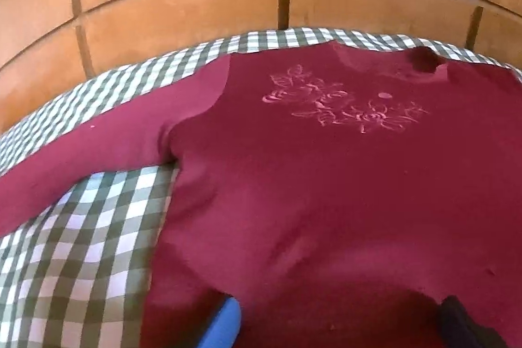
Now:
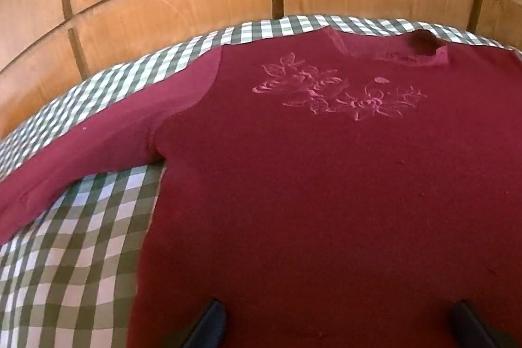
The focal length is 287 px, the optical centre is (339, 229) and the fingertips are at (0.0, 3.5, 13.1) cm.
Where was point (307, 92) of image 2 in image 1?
[315, 104]
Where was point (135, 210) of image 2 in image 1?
[147, 209]
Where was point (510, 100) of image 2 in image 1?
[504, 118]
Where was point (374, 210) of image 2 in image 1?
[377, 217]
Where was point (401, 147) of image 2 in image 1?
[404, 159]
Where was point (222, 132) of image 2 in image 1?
[234, 139]
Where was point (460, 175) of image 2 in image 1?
[459, 185]
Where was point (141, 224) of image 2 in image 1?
[153, 222]
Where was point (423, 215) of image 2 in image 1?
[421, 223]
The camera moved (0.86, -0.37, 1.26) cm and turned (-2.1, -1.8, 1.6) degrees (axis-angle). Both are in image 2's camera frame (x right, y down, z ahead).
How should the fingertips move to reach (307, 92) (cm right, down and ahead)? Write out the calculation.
Match in image 1: (315, 104)
Lens distortion: significant, but it mostly cancels in the depth
Without the rotation = (315, 104) rotated by (2.1, 1.8, -1.6) degrees = (320, 92)
Shift in x = 320 - 307 = 13 px
Pixels from centre = 320 - 339 = -19 px
Depth = (focal length · move right - pixels from centre · move ahead) / shift = (287 · 0.86 - (-19) · 1.26) / 13 = (246.82 - (-23.94)) / 13 = 270.76 / 13 = 20.8 cm
Right of the camera ≈ -2.5 cm
Down from the camera ≈ -10.8 cm
Offset = (right, down, depth) - fingertips = (-2.5, -10.8, 20.8) - (0.0, 3.5, 13.1) = (-2.5, -14.3, 7.7) cm
Would closing now pinch that exact spot? no
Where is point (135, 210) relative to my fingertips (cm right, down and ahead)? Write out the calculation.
Match in image 1: (147, 209)
Lens distortion: too large to triangulate
Depth by eye ≈ 15.9 cm
Right of the camera ≈ -13.9 cm
Down from the camera ≈ -1.3 cm
Offset = (right, down, depth) - fingertips = (-13.9, -1.3, 15.9) - (0.0, 3.5, 13.1) = (-13.9, -4.8, 2.8) cm
Would closing now pinch that exact spot? no
